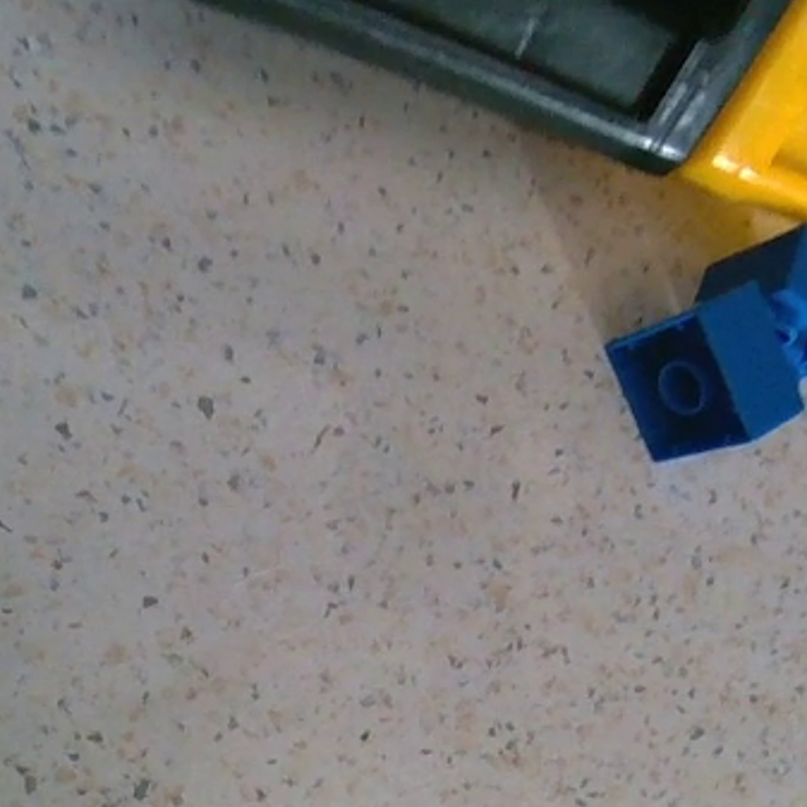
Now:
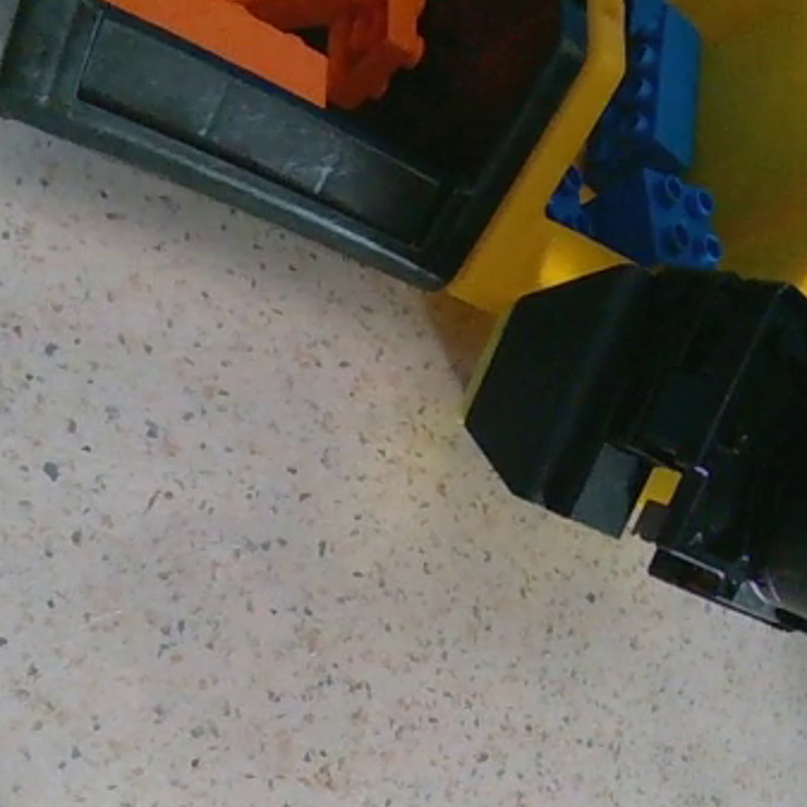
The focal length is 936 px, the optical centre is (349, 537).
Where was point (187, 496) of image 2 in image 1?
[360, 433]
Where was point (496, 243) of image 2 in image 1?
[748, 108]
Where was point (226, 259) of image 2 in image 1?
[407, 147]
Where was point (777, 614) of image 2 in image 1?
moved
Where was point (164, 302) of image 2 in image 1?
[334, 203]
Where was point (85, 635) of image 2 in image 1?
[243, 593]
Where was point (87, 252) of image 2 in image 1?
[245, 147]
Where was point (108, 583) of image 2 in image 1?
[270, 533]
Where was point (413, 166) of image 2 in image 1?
[642, 12]
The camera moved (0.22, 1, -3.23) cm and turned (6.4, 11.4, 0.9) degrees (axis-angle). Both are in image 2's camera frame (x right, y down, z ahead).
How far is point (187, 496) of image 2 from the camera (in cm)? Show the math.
Same point in image 1: (360, 433)
Lens distortion: small
Corrected for the turn = (360, 433) rotated by (-6.4, -11.4, -0.9) degrees = (171, 539)
Parallax in y = 539 - 496 = 43 px
Pixels from centre = 539 - 537 = 2 px
Depth = (focal length * move down - pixels from centre * move ahead) / parallax = (936 * 1 - 2 * (-3.23)) / 43 = (936 - (-6.46)) / 43 = 942.46 / 43 = 21.9 cm
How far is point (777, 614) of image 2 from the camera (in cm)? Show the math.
Same point in image 1: it moved, so can't triangulate
Estimated depth: about 22.6 cm
